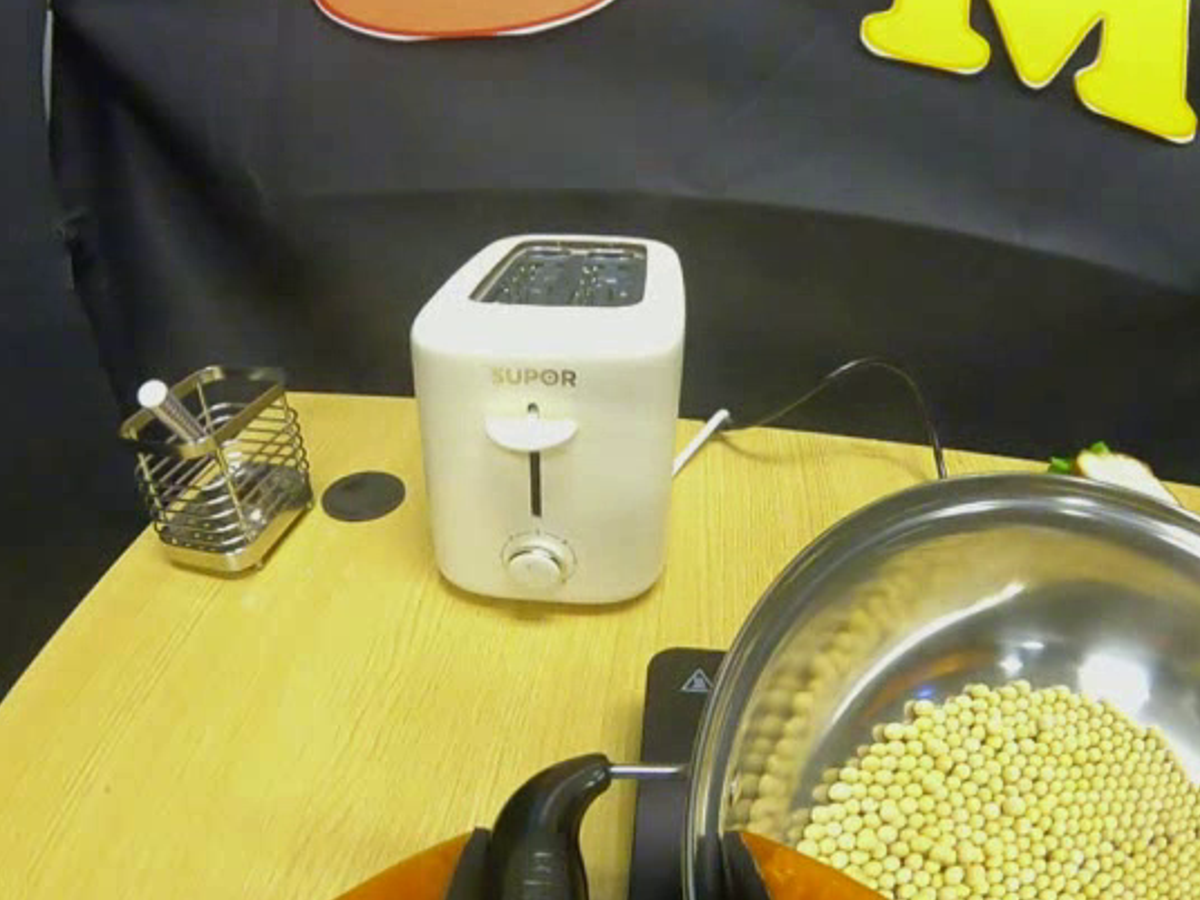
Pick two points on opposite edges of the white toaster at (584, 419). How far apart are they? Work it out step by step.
Actual span ~ 10.7 cm
Edges: (418, 411), (675, 424)
Apparent span = sqrt((675 - 418)**2 + (424 - 411)**2) = 257 px
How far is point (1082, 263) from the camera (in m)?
0.502
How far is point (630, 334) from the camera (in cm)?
26.8
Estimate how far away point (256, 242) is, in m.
0.494
